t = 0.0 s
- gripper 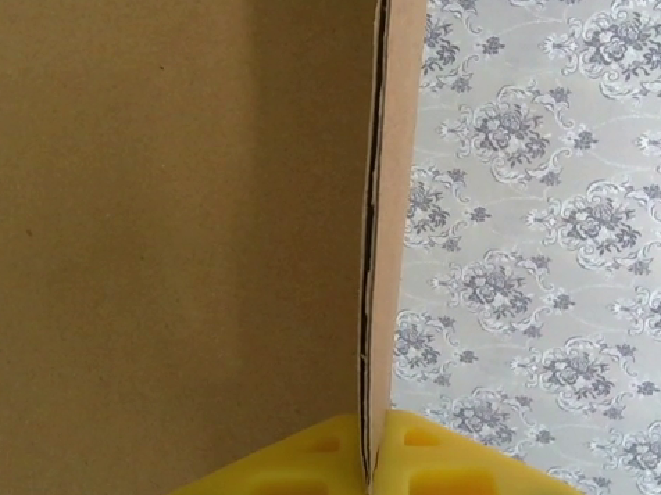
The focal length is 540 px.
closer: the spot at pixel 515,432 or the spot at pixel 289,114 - The spot at pixel 289,114.
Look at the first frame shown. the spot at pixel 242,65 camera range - 13 cm.
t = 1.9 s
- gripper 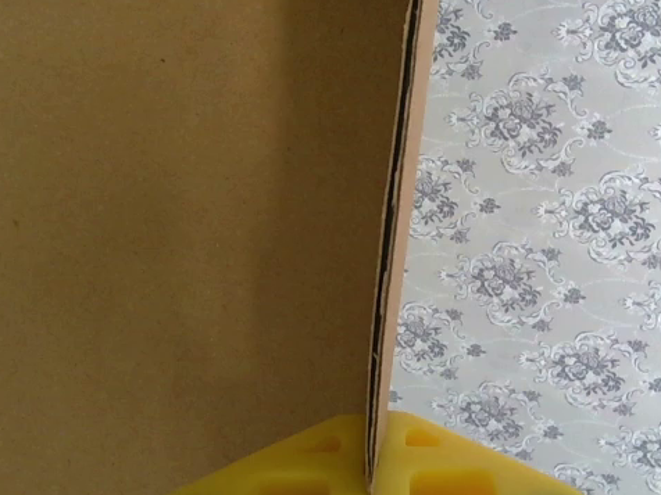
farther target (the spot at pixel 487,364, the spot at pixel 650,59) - The spot at pixel 487,364.
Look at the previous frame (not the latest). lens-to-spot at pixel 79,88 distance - 14 cm.
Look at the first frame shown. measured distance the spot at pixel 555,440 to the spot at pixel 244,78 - 40 cm.
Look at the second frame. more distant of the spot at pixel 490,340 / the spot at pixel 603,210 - The spot at pixel 490,340.
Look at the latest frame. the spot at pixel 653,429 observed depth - 38 cm.
